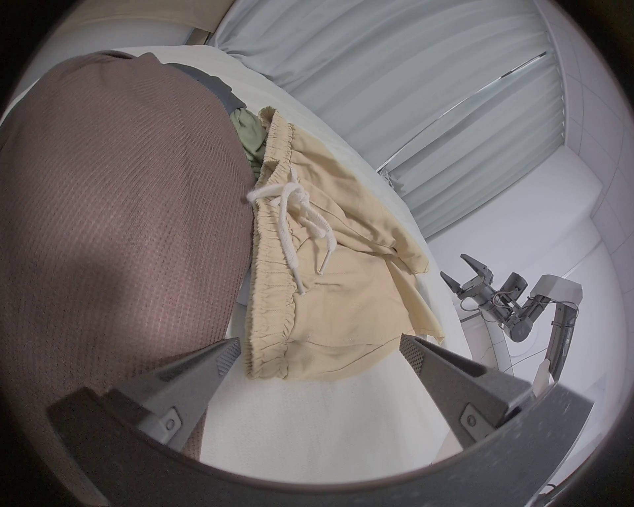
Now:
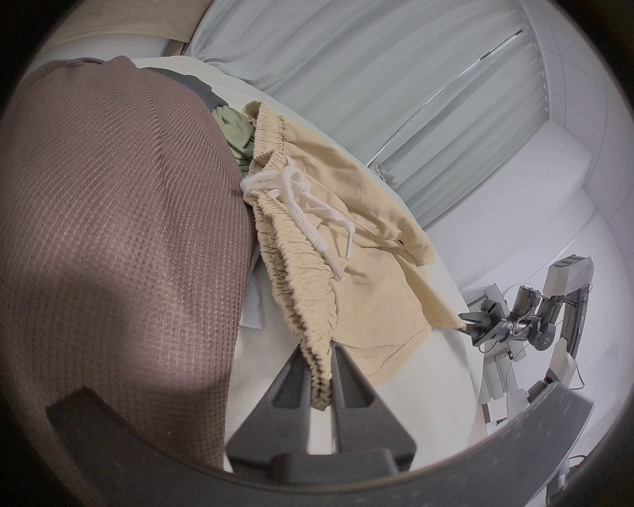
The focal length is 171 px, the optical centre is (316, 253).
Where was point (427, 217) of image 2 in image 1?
[433, 227]
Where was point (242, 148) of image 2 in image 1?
[254, 151]
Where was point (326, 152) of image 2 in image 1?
[329, 162]
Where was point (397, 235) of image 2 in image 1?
[391, 242]
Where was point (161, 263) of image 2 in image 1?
[183, 246]
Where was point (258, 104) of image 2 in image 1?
[272, 111]
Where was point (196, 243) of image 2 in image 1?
[210, 233]
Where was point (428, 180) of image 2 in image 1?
[437, 191]
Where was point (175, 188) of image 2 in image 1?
[196, 188]
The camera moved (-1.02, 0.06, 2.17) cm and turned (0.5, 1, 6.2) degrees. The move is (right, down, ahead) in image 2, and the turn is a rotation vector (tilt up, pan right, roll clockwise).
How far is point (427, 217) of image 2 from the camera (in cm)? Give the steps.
Same point in image 1: (433, 227)
Lens distortion: too large to triangulate
Estimated depth ≈ 183.6 cm
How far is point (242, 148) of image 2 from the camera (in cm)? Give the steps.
Same point in image 1: (254, 151)
Lens distortion: too large to triangulate
Estimated depth ≈ 14.9 cm
